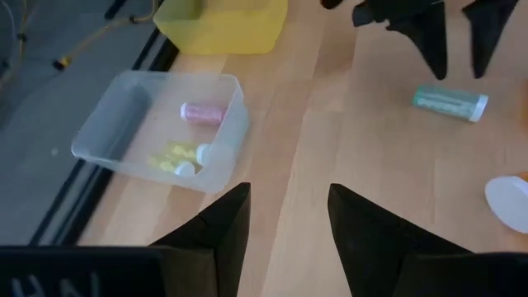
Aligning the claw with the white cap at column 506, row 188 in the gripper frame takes 0.180m right and 0.044m down.
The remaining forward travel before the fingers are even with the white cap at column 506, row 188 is 0.091m.
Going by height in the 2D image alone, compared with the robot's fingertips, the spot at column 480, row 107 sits higher.
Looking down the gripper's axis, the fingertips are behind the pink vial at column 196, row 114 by 0.249m.
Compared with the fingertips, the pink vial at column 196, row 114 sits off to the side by 0.102m left.
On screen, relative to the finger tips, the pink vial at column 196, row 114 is higher.
